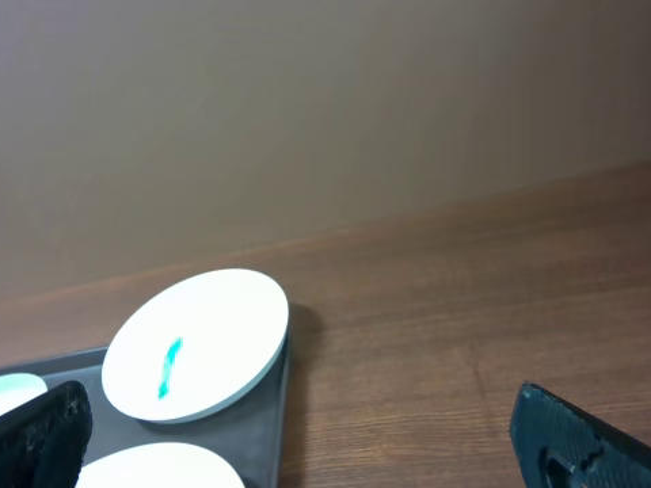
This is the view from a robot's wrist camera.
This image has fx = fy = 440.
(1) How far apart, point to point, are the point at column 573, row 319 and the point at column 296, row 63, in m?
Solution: 0.398
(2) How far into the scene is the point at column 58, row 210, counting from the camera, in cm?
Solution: 61.3
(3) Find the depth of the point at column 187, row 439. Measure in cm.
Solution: 33.6
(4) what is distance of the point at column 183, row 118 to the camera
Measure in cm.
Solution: 55.6
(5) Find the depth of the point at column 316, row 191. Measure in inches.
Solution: 23.7
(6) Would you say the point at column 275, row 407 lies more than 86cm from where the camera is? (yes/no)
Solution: no
